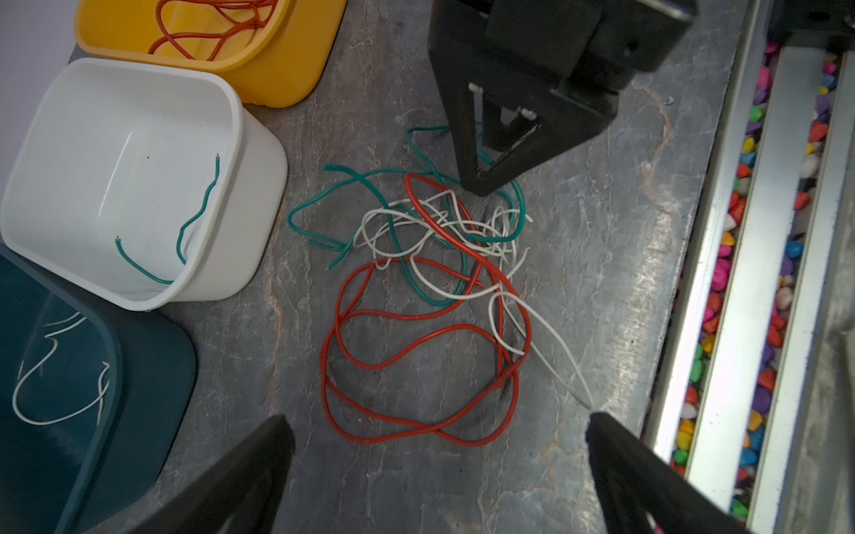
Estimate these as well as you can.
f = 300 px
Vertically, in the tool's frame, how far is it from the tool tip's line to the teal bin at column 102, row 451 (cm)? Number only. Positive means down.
10.1
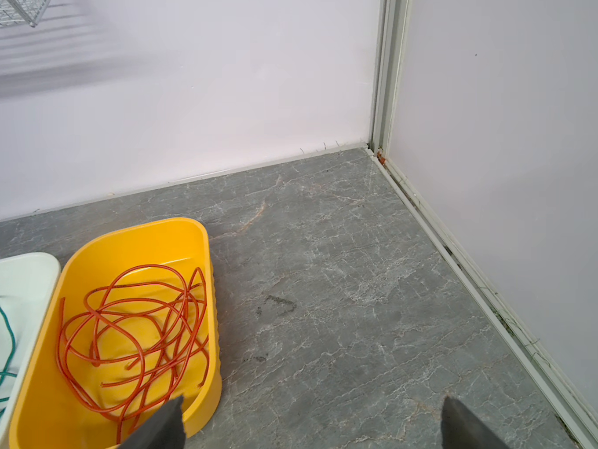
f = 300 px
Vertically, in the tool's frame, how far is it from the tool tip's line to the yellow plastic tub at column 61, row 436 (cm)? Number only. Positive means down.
17.0
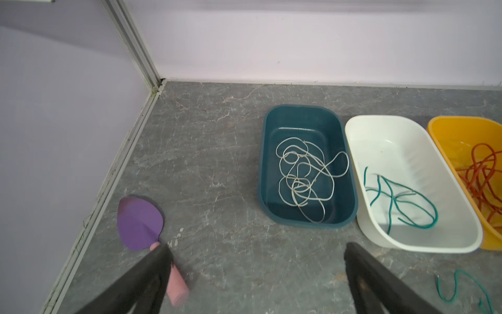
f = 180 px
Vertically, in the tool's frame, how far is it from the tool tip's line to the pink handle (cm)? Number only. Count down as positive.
18.9
